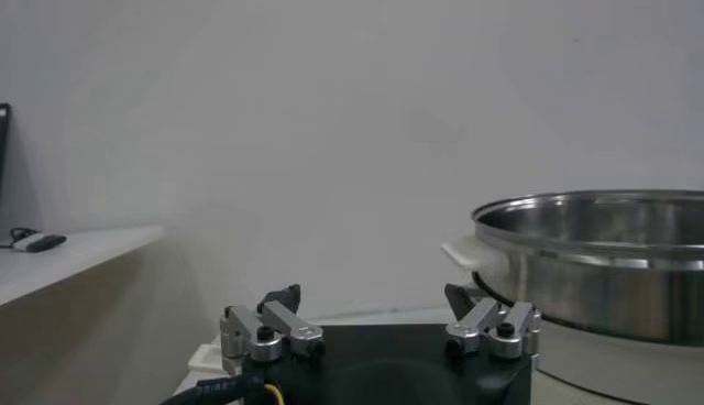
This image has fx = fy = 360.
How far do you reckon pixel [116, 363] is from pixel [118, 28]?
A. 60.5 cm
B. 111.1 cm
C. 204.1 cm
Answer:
A. 60.5 cm
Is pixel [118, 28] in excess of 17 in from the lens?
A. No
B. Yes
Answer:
B. Yes
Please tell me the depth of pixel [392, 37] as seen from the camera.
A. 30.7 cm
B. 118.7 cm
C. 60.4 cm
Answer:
C. 60.4 cm
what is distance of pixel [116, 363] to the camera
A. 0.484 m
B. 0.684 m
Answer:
B. 0.684 m
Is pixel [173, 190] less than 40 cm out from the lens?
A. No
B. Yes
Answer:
A. No
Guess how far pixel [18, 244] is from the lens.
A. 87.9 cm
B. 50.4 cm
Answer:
B. 50.4 cm
